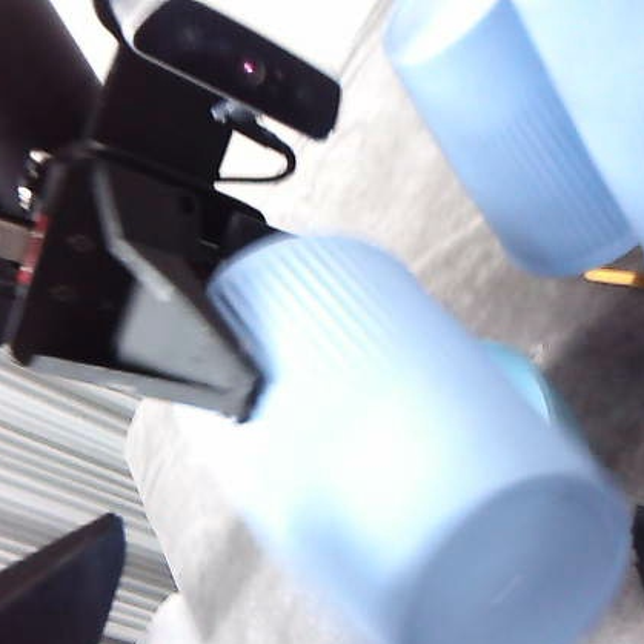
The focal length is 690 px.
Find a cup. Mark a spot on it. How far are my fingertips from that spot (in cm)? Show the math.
Where the fingertips would meet: pixel (385, 533), depth ≈ 12.3 cm
Cup: pixel (398, 492), depth ≈ 14.6 cm
Ahead = object depth − fingertip depth = 14.6 − 12.3 = 2.3 cm
Right of the fingertips ≈ 0.3 cm
Down from the fingertips ≈ -0.3 cm
Distance = √(ahead² + right² + down²) = √(2.3² + 0.3² + (-0.3)²) = 2.3 cm
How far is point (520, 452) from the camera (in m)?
0.147
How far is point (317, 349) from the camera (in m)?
0.170
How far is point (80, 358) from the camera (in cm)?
19.8
